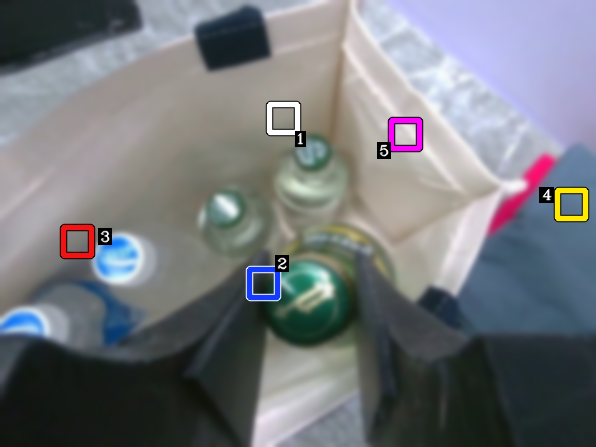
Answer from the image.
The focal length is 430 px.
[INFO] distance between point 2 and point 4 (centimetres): 39.8
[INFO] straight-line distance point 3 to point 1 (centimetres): 16.1
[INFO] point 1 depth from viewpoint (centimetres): 31.6
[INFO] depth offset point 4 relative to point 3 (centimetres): 11.7
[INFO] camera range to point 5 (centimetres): 24.1
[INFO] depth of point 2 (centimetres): 11.9
